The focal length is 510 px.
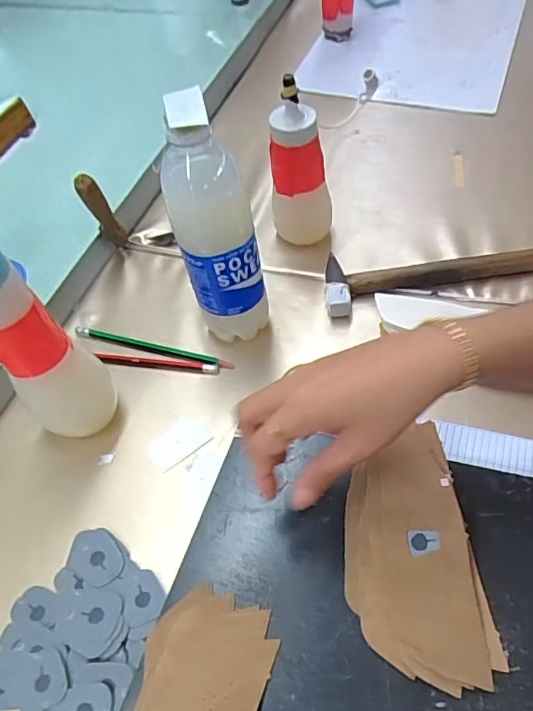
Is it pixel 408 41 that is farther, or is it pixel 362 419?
pixel 408 41

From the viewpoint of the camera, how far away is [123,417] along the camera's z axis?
19.04 inches

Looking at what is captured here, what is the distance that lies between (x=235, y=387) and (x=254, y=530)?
15.6 centimetres

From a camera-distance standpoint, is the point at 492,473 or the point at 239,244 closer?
the point at 492,473

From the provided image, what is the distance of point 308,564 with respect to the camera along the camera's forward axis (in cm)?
34.1

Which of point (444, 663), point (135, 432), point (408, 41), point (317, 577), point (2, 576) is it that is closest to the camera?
point (444, 663)

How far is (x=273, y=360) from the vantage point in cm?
49.9

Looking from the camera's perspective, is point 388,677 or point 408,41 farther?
point 408,41

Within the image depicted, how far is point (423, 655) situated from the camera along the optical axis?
27.9 centimetres

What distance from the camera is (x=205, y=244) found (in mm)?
435

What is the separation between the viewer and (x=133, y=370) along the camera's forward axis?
0.514 meters

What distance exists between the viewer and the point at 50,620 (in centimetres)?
35.9

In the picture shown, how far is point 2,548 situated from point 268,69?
779 mm

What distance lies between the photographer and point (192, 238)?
0.432 meters

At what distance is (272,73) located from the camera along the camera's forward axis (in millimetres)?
878

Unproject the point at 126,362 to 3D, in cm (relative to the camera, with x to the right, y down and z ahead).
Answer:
(-13.2, 1.3, 51.7)

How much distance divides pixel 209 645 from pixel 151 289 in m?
0.385

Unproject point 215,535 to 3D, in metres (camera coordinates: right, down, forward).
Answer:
(-0.037, 0.136, 0.367)

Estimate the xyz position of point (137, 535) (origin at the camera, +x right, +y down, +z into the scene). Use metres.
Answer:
(-0.102, 0.147, 0.401)

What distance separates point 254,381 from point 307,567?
0.196 m

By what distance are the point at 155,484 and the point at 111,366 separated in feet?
0.454

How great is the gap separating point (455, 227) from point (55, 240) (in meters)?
0.438

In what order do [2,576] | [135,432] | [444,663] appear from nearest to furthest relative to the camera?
[444,663] < [2,576] < [135,432]
